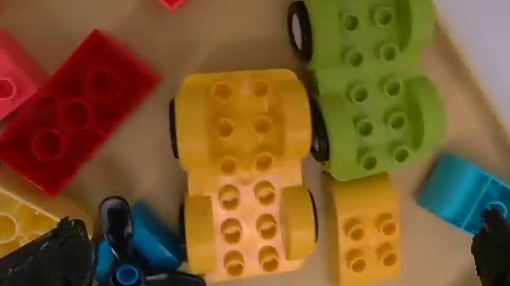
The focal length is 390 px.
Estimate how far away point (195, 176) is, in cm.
17.0
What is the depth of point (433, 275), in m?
0.223
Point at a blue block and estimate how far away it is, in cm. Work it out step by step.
Position in the image: (459, 190)
Opposite edges: (462, 230), (493, 176)
Size in the image = √((493 − 462)² + (230 − 176)²) = 62 px
Actual size ≈ 3.2 cm
Distance from the camera = focal length × actual size / size in the image = 390 × 3.2 / 62 = 20.1 cm
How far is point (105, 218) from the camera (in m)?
0.169
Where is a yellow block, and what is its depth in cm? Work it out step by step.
Position in the image: (361, 205)
Opposite edges: (360, 179), (366, 283)
Size in the image = √((366 − 360)² + (283 − 179)²) = 104 px
Actual size ≈ 5.2 cm
Distance from the camera = focal length × actual size / size in the image = 390 × 5.2 / 104 = 19.5 cm
